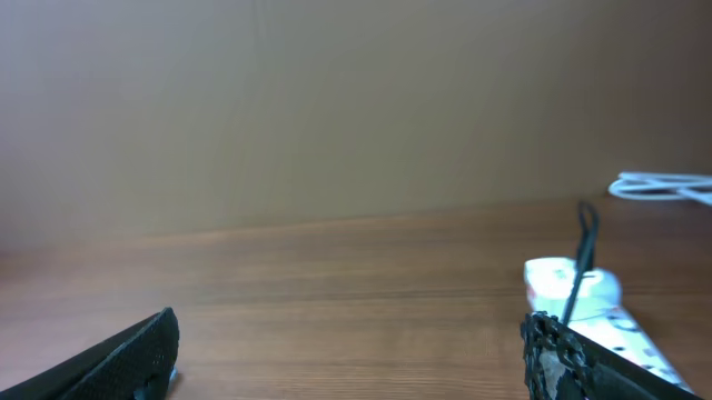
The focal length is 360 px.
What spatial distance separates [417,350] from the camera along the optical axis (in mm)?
350

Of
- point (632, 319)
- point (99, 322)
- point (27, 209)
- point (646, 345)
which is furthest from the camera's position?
point (27, 209)

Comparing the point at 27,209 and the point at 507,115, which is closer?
the point at 507,115

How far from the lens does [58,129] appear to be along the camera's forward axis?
26.48 inches

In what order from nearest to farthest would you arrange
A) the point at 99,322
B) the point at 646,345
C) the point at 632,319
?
the point at 646,345 → the point at 632,319 → the point at 99,322

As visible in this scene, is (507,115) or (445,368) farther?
(507,115)

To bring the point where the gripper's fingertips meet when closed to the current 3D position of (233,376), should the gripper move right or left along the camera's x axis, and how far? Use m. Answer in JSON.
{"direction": "left", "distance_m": 0.118}

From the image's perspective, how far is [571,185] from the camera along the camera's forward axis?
1.948 feet

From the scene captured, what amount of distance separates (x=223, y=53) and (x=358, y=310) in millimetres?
454

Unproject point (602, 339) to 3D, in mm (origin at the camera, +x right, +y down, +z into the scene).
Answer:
(205, 115, 293)

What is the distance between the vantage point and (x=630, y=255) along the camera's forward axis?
0.432 meters

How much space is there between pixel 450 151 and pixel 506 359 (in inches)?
13.95

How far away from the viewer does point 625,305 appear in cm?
35.8

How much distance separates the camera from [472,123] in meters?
0.575

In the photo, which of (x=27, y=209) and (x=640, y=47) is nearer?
(x=640, y=47)

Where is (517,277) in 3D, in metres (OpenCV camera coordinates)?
(0.198, 0.094, 0.429)

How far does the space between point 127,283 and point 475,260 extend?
533 mm

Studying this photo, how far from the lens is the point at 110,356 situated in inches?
2.71

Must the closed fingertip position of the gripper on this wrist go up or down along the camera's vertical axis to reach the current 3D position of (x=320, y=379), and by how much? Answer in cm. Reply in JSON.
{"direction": "down", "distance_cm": 13.4}

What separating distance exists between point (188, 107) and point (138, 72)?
0.100m

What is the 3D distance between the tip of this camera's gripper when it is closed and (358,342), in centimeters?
30.0

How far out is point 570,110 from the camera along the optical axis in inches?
21.62

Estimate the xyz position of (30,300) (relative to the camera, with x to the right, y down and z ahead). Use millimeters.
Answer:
(-517, 163, 575)

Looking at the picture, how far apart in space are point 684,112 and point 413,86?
0.403 m

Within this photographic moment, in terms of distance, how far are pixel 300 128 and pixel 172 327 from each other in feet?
1.784

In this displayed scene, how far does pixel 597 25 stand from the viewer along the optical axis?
50.1 centimetres

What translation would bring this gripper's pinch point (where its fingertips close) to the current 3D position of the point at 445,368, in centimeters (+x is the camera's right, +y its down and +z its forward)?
(8.5, 11.9, 23.0)
